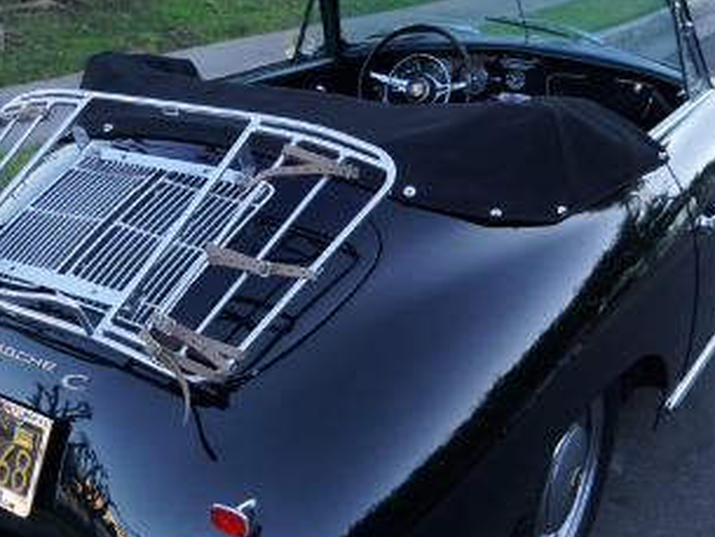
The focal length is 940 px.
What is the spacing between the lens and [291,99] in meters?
2.66

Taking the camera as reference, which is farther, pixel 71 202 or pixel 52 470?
pixel 71 202

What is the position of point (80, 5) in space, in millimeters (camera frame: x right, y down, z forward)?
(-2906, -2750, 9846)

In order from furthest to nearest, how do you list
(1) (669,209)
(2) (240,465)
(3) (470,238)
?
(1) (669,209) → (3) (470,238) → (2) (240,465)

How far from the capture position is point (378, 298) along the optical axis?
6.91 ft

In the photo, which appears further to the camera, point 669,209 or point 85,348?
point 669,209

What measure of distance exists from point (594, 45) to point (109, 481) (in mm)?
2876

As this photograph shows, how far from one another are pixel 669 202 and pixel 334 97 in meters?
1.03

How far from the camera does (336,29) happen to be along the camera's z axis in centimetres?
426

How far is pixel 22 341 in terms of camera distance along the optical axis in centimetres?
206

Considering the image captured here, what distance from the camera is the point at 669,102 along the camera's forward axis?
3798 mm

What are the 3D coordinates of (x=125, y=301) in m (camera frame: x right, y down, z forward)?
(-0.48, 0.07, 1.91)

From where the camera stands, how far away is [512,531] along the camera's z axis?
85.7 inches

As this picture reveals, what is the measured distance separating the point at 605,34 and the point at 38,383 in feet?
9.10

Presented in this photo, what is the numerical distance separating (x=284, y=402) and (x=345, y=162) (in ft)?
2.09

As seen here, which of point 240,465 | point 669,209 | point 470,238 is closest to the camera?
point 240,465

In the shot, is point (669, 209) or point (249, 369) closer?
point (249, 369)

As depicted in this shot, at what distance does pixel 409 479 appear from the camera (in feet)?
6.08

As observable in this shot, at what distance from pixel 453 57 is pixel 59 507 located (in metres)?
2.69

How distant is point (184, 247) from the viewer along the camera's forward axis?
209 centimetres

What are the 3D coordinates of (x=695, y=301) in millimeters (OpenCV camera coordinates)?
(1060, 107, 3057)

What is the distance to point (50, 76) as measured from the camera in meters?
8.05

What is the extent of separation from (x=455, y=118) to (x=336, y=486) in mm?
1061
